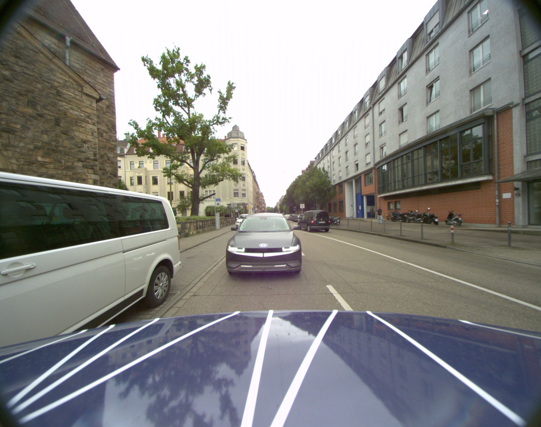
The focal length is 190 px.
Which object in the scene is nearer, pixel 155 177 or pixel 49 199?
pixel 49 199

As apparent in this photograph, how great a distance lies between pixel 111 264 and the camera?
231 centimetres

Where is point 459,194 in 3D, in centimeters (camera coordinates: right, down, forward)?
(1414, -156, 1432)

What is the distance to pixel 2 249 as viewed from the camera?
1.34 meters

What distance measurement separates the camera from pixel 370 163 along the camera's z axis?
2710 centimetres

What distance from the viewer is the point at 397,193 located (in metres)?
19.9

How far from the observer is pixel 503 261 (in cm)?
617

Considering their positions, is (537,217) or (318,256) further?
(537,217)

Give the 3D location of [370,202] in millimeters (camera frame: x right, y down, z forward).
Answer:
(15725, -1993, 30155)

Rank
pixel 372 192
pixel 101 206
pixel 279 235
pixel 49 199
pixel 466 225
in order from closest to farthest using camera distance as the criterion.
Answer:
pixel 49 199 < pixel 101 206 < pixel 279 235 < pixel 466 225 < pixel 372 192

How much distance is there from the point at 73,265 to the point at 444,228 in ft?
61.1

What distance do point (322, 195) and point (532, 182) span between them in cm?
2588

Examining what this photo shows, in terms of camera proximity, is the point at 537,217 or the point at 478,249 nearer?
the point at 478,249

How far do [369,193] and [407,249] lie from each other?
20768mm

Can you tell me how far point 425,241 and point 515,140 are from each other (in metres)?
8.38

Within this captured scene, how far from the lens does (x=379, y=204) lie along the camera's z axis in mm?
24803

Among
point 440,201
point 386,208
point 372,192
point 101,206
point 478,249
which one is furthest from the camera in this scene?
point 372,192

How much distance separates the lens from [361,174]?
29431mm

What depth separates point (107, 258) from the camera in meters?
2.26

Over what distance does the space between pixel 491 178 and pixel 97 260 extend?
19001 millimetres

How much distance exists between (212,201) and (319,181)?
78.1ft

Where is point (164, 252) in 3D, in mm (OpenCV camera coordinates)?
(-1977, 675, 3512)

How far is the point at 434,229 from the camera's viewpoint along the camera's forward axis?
13591mm
